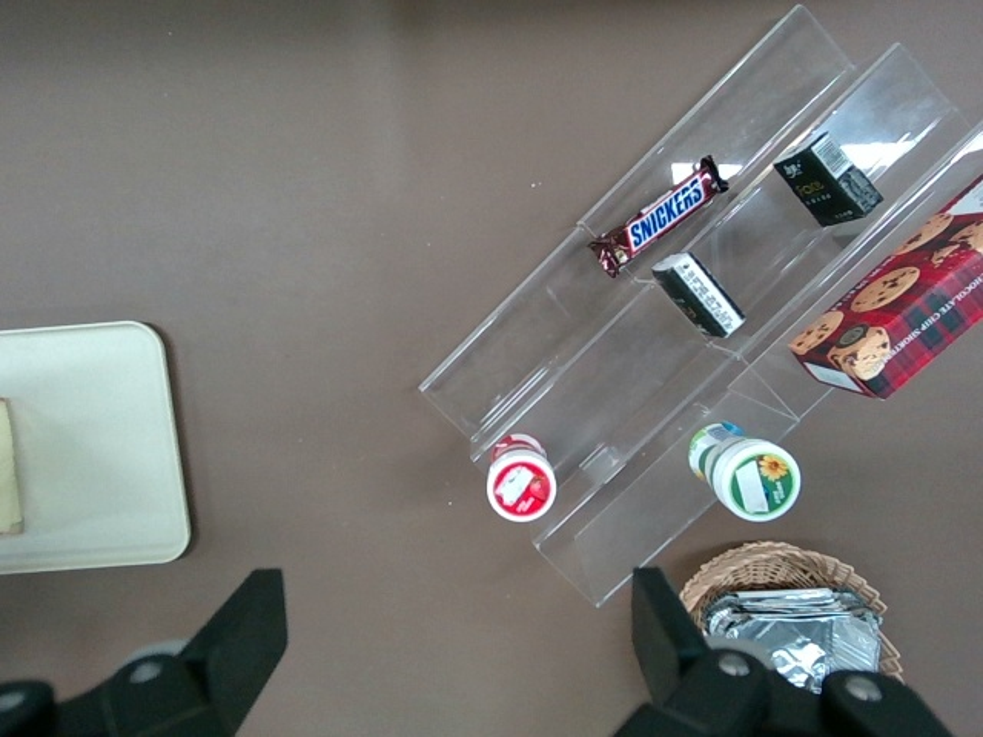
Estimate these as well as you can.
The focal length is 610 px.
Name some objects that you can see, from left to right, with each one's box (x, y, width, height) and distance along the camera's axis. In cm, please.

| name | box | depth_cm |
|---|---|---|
| clear acrylic display rack | [419, 6, 549, 599] | 62.2 |
| white red-lidded container | [487, 433, 71, 89] | 43.1 |
| chocolate bar | [590, 155, 138, 123] | 52.8 |
| chocolate bar | [653, 253, 92, 85] | 45.4 |
| wicker basket | [680, 542, 223, 138] | 62.4 |
| white green-lidded container | [690, 422, 110, 100] | 37.9 |
| small black box | [774, 134, 109, 92] | 45.0 |

